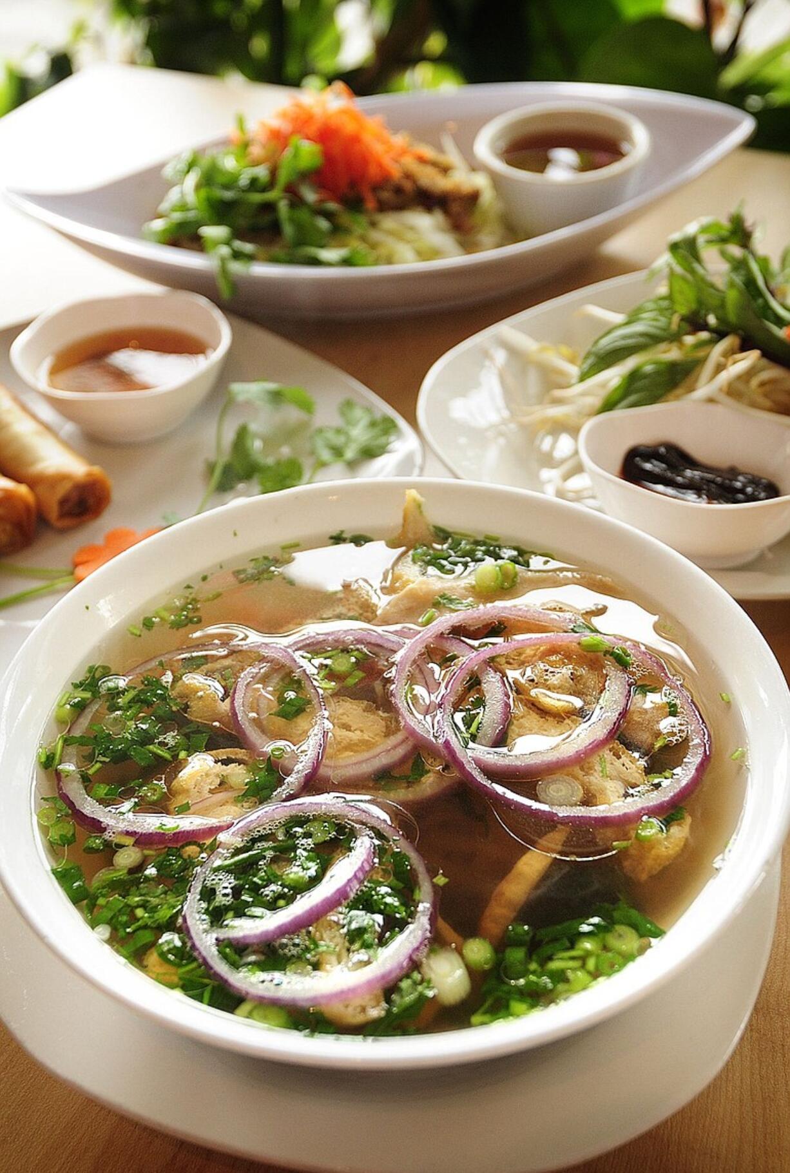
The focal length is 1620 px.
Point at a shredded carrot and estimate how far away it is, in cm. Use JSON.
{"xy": [337, 141], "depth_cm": 71.6}
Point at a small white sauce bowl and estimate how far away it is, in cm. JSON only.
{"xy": [125, 404], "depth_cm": 58.9}
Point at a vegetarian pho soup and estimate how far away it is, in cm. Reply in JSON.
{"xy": [390, 786], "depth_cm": 40.9}
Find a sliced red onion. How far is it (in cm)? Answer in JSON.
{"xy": [604, 811], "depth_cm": 39.9}
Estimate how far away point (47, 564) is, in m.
0.55
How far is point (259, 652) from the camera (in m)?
0.45
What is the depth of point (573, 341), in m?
0.64
